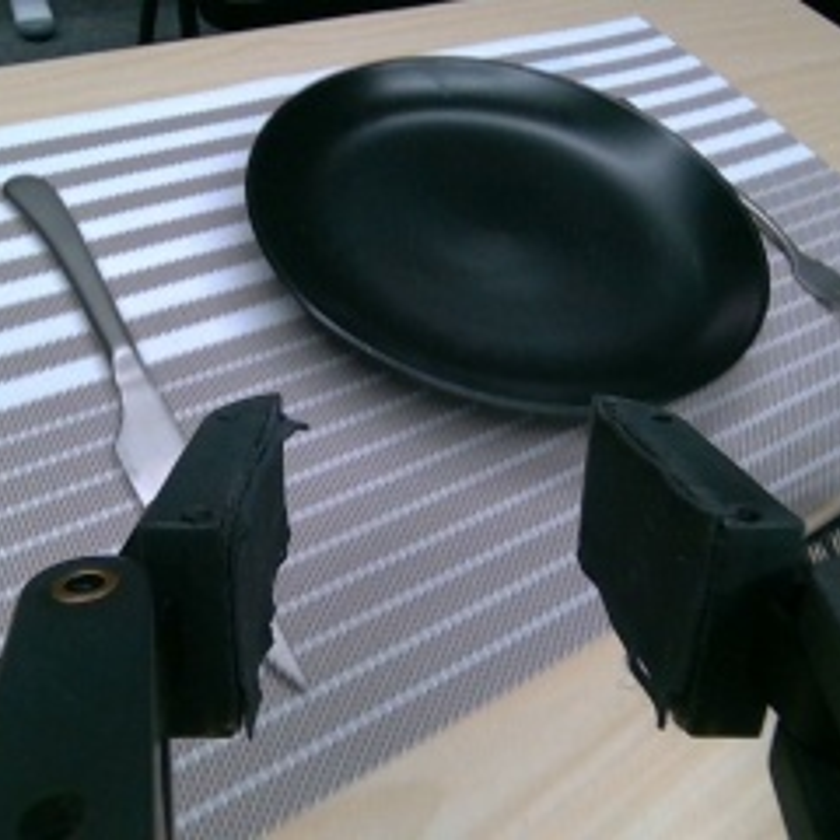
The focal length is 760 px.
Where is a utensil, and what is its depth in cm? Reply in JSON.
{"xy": [824, 285], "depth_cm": 34.2}
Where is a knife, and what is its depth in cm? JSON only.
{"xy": [148, 439], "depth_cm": 24.9}
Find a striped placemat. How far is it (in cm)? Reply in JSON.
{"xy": [432, 593], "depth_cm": 23.2}
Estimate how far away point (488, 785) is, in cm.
20.3
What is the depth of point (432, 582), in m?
0.23
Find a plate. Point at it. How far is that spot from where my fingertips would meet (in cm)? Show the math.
Where the fingertips would meet: at (439, 470), depth ≈ 11.4 cm
Plate: at (505, 236), depth ≈ 32.3 cm
Ahead = object depth − fingertip depth = 32.3 − 11.4 = 20.9 cm
Right of the fingertips ≈ 4.6 cm
Down from the fingertips ≈ -8.6 cm
Distance = √(ahead² + right² + down²) = √(20.9² + 4.6² + (-8.6)²) = 23.1 cm
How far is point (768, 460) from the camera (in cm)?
28.1
